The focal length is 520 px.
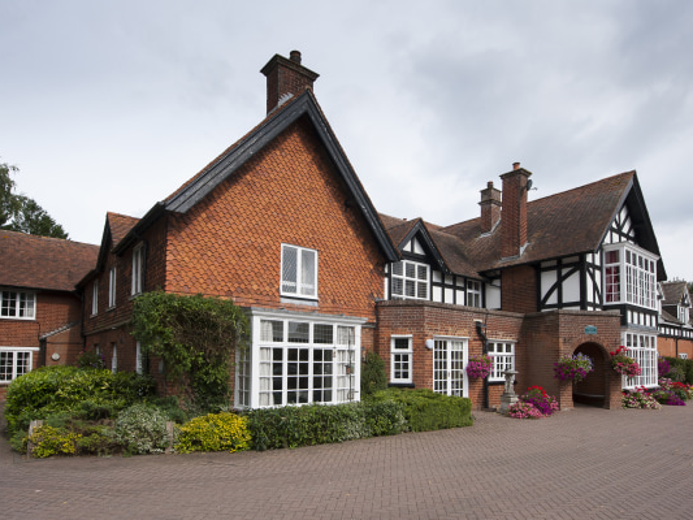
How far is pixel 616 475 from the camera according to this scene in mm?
9114

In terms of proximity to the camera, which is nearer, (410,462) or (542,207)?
(410,462)

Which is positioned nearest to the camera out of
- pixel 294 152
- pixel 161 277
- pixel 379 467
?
pixel 379 467

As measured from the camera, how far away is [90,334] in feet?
69.7

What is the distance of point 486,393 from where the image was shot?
1774cm

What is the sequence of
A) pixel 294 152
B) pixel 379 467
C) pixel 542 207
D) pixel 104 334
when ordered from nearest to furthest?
1. pixel 379 467
2. pixel 294 152
3. pixel 104 334
4. pixel 542 207

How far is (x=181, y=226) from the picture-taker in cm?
1224

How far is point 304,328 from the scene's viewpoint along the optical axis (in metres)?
12.6

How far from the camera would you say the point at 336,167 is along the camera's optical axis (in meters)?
15.8

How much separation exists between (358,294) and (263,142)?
5.39 meters

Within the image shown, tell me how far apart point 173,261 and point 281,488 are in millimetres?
6261

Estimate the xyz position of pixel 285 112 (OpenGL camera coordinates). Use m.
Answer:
(-1.66, 3.99, -14.14)

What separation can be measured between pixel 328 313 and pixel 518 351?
868 centimetres

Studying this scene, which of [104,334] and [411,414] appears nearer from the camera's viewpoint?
[411,414]

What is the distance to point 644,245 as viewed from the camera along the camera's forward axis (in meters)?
24.2

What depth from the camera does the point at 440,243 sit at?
77.0 ft

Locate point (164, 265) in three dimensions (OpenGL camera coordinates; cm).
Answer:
(-418, -13, -1195)

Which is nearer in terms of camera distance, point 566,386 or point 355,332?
point 355,332

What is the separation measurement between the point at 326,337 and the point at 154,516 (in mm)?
7100

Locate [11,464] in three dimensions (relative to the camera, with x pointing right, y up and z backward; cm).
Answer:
(-580, -354, -893)

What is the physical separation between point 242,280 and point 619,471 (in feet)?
29.4

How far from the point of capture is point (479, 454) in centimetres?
1047

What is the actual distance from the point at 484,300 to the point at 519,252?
2718 millimetres
